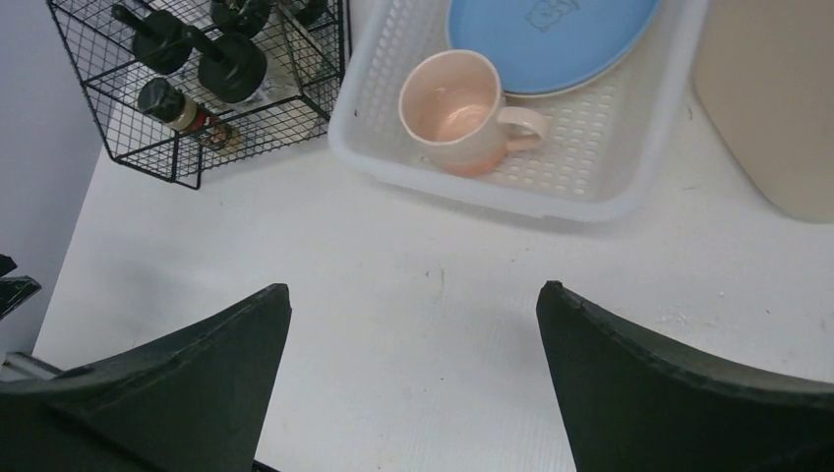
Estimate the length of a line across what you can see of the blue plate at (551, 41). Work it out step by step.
True size ≈ 17.0 cm
Edges: (452, 47), (631, 47)
Size in pixels = 631 - 452 = 179 px
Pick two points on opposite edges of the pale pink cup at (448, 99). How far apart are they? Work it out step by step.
True size ≈ 11.2 cm
Edges: (417, 68), (504, 155)
Size in pixels = sqrt((504 - 417)^2 + (155 - 68)^2) = 123 px
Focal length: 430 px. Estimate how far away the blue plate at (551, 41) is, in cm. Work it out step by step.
Depth = focal length * true size / size in pixels = 430 * 17.0 / 179 = 40.8 cm
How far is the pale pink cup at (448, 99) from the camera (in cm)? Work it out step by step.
Depth = focal length * true size / size in pixels = 430 * 11.2 / 123 = 39.2 cm
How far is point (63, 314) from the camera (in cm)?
62.3
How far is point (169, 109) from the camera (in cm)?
43.2
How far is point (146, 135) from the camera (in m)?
0.637
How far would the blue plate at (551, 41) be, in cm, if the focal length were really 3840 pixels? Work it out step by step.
Depth = focal length * true size / size in pixels = 3840 * 17.0 / 179 = 364.7 cm
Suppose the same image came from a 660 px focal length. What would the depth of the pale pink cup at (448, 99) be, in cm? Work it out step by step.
Depth = focal length * true size / size in pixels = 660 * 11.2 / 123 = 60.1 cm
